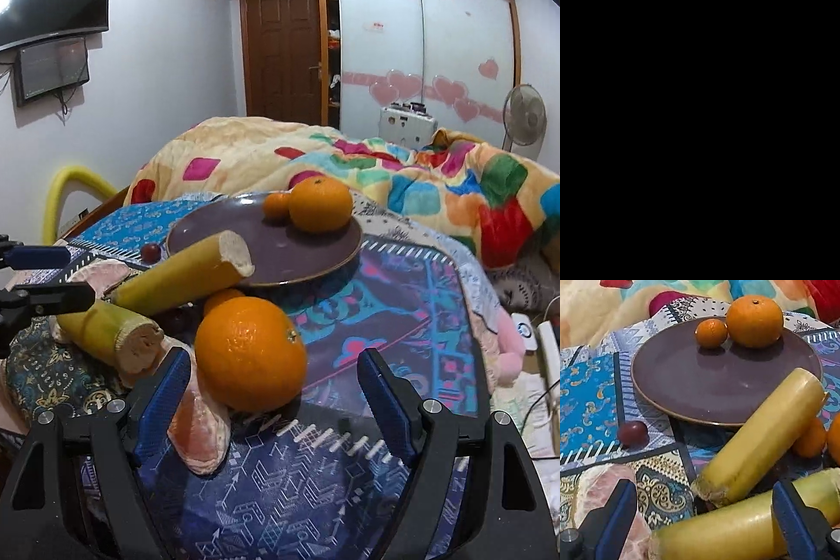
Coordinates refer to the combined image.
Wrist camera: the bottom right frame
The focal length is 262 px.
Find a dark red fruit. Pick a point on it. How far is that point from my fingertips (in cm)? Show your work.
Where the fingertips would meet: at (705, 486), depth ≈ 13.1 cm
Dark red fruit: at (633, 433), depth ≈ 20.6 cm
Forward = object depth − fingertip depth = 20.6 − 13.1 = 7.5 cm
Right of the fingertips ≈ -5.8 cm
Down from the fingertips ≈ -2.2 cm
Total distance = √(forward² + right² + down²) = √(7.5² + (-5.8)² + (-2.2)²) = 9.7 cm
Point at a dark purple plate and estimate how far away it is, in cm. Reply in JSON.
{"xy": [688, 382], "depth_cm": 25.8}
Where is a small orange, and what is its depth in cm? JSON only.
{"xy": [711, 334], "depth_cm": 28.1}
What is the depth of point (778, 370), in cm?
26.8
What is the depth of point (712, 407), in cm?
22.7
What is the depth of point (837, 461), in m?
0.17
